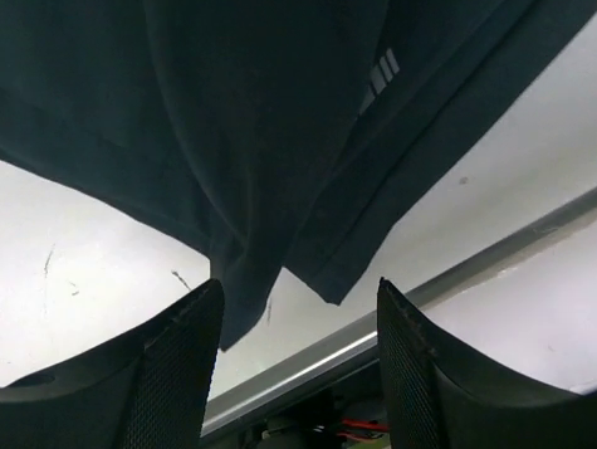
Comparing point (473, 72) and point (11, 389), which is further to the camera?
point (473, 72)

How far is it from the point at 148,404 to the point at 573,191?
0.212 meters

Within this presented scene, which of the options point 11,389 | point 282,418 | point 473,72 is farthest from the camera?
point 282,418

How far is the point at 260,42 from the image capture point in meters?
0.156

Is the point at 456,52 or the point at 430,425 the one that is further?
the point at 456,52

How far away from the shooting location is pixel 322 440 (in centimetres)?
29.0

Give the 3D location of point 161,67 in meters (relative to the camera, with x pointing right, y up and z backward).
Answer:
(-0.044, 0.051, -0.163)

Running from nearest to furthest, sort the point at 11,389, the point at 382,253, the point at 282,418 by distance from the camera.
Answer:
the point at 11,389
the point at 382,253
the point at 282,418

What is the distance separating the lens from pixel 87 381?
75 mm

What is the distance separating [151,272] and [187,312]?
0.408 ft

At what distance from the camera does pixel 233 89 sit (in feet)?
0.538

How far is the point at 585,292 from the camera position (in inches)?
10.29

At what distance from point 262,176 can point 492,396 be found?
124 millimetres

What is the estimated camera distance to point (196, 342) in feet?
0.378

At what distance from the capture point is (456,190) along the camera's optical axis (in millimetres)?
218

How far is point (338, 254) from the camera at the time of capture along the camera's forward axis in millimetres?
222

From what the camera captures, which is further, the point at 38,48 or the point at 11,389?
the point at 38,48

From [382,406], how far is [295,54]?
0.108 metres

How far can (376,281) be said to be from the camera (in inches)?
9.73

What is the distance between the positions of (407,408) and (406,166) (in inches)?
5.03

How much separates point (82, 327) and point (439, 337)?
20.6 cm

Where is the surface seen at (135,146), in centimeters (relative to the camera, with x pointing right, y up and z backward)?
(-6.2, 2.9, -19.0)

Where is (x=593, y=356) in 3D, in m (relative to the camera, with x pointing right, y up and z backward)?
(0.186, -0.083, -0.300)
